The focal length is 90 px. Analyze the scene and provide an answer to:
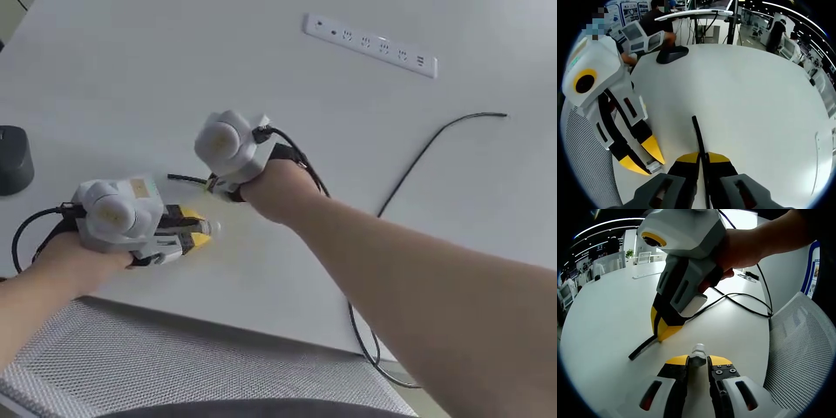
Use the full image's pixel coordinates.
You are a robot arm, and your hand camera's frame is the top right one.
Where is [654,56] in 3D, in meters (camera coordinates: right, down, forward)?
(-0.163, -0.186, 0.262)

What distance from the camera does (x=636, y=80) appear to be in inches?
7.89

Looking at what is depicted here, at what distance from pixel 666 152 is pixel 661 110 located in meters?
0.073

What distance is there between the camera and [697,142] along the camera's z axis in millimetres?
127

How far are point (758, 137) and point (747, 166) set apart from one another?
0.052 meters

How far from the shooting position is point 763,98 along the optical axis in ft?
0.552

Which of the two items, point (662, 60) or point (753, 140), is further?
point (662, 60)

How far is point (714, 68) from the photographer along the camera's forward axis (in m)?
0.212

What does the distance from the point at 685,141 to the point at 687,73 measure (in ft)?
0.489

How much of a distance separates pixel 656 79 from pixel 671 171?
199 mm

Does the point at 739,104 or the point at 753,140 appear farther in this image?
the point at 739,104

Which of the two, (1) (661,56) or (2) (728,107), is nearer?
(2) (728,107)

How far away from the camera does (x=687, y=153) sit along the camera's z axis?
0.121m

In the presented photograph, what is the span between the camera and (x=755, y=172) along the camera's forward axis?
9.9cm

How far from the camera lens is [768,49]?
6.492ft

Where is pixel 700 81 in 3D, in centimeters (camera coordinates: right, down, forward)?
(0.0, -5.7, 18.9)

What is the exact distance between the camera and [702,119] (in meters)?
0.147

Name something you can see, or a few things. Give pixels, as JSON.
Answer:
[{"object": "black cable", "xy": [696, 131]}]
